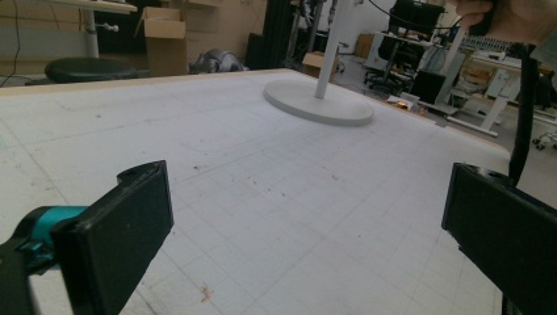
The z-distance from the camera to the point at (132, 246) is 7 cm.
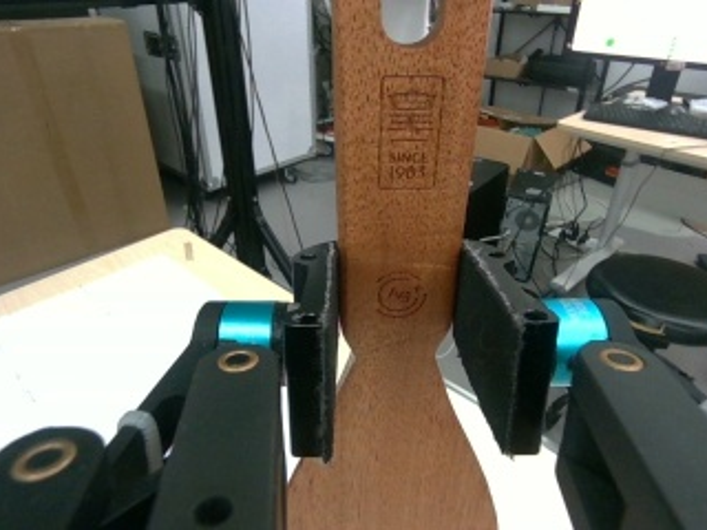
The z-distance from the camera to the point at (303, 323) is 7 cm.
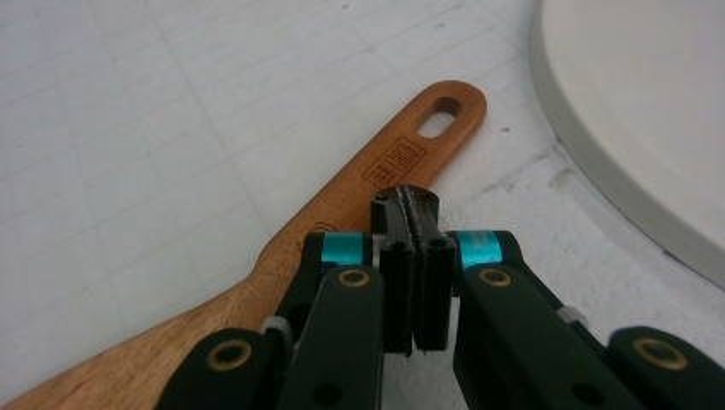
The z-distance from the camera to the point at (325, 50) is 15 cm.
